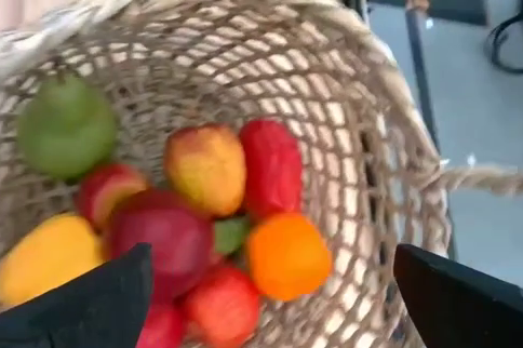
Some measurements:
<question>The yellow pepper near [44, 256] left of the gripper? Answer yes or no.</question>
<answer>yes</answer>
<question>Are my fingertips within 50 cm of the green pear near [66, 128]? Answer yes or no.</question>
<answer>yes</answer>
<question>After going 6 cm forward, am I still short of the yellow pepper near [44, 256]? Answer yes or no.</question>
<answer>yes</answer>
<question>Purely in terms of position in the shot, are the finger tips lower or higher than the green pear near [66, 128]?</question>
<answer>lower</answer>
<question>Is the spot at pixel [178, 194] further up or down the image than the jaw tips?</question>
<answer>up</answer>
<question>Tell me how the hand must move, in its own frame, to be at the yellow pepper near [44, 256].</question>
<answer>15.4 cm left, 7.0 cm down, 12.0 cm forward</answer>
